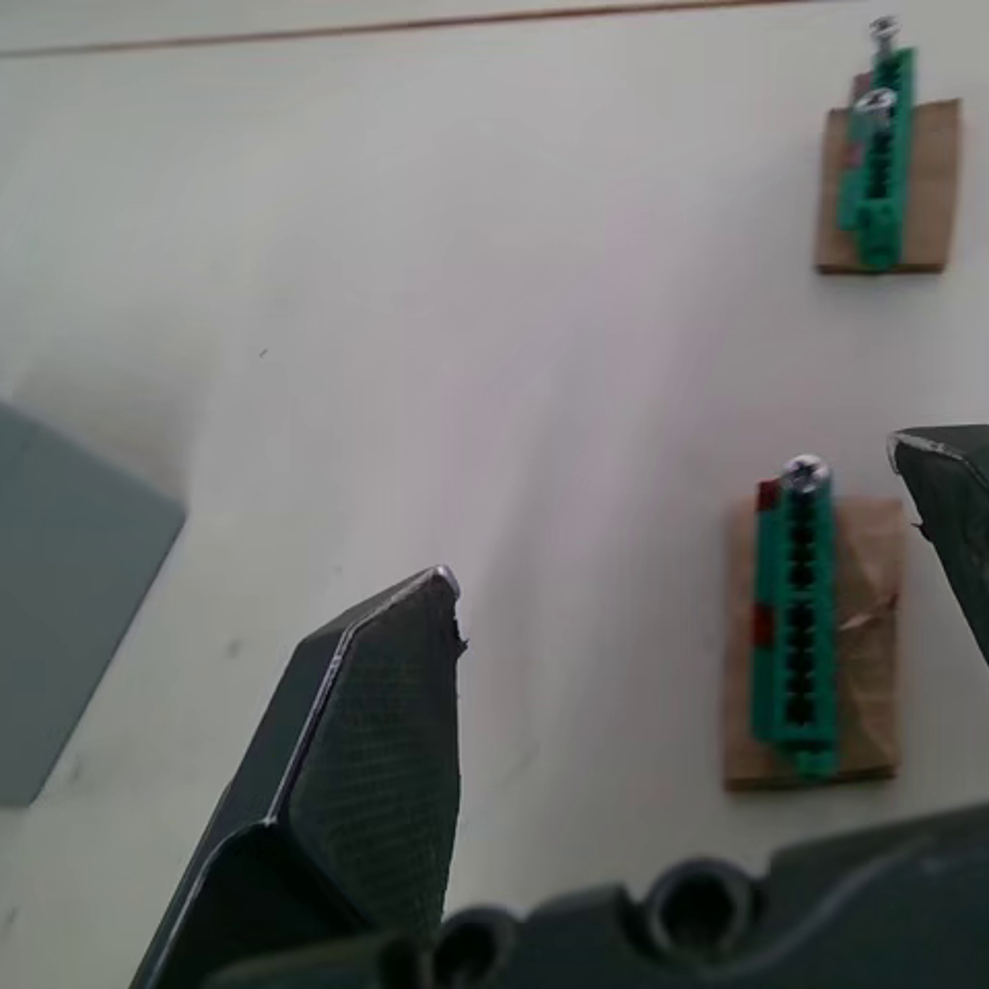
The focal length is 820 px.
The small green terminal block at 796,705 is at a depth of 117 mm.
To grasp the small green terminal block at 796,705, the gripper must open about 12 mm.
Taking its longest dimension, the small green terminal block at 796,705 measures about 49 mm.
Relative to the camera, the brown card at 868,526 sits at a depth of 130 mm.
